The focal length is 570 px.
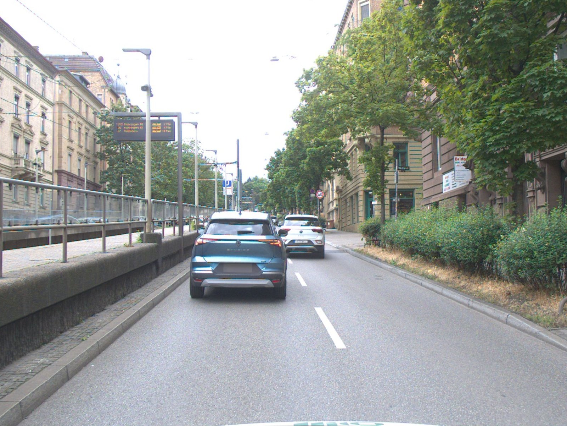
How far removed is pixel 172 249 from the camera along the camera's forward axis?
555 inches

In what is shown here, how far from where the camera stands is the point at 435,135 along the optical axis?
71.5ft

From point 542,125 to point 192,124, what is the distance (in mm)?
15683

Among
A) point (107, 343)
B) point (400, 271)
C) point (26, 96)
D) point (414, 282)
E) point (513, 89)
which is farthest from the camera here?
point (26, 96)

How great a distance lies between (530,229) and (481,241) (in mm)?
2212

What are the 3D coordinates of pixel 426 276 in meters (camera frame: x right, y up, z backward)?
(3.34, -1.41, -13.23)

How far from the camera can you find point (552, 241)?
818 cm

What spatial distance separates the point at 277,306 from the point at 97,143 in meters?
65.4

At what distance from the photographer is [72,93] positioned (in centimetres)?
6535

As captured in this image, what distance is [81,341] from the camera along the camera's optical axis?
6.31 metres

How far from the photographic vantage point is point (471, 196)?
20.2 meters

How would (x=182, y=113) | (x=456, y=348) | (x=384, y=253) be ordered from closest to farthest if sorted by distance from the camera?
1. (x=456, y=348)
2. (x=182, y=113)
3. (x=384, y=253)

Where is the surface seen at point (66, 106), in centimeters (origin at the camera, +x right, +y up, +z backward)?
(-2337, 1093, -6269)

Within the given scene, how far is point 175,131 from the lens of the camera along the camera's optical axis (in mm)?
16540

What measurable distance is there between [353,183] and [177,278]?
36.0 meters

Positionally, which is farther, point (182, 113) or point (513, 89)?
point (182, 113)

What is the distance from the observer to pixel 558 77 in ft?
28.3

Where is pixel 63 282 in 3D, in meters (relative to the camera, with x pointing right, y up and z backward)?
(-2.43, -0.73, -6.44)

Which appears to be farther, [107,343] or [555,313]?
[555,313]

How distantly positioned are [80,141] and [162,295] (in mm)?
62691

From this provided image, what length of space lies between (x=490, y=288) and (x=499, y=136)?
8.77ft

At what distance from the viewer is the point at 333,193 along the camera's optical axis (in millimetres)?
61590

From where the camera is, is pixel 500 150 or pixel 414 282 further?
pixel 414 282
